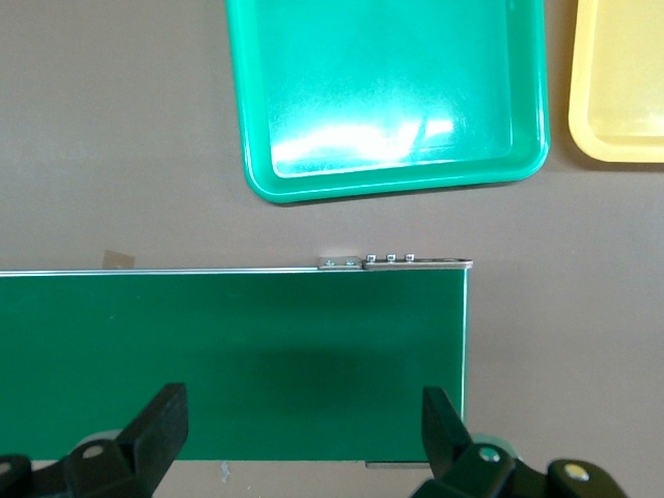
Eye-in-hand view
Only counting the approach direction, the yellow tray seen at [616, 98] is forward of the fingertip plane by 19.4 cm.
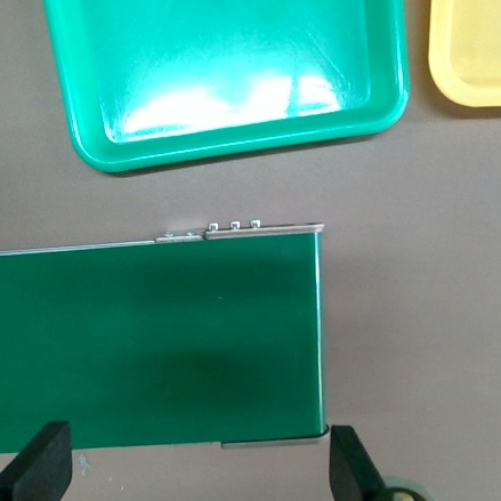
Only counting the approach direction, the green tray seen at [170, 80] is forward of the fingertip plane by 20.2 cm.
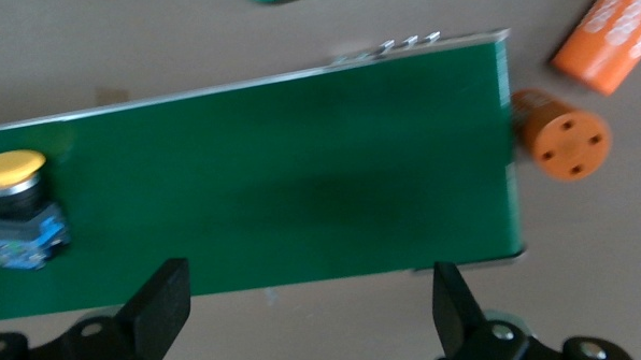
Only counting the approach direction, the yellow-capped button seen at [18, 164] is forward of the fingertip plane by 10.9 cm.
